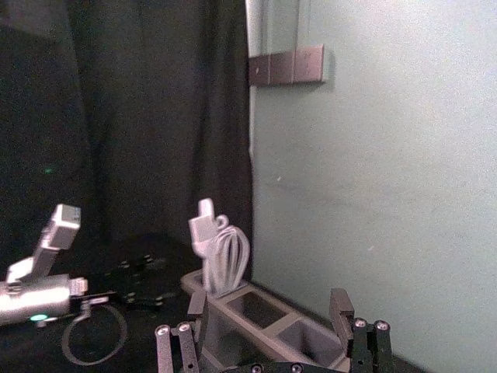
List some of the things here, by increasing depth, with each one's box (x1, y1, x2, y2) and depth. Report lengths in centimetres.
1. gray compartment organizer: [181, 270, 349, 372], 32.4 cm
2. wall switch panel: [249, 44, 330, 86], 80.5 cm
3. black curtain: [0, 0, 252, 268], 85.1 cm

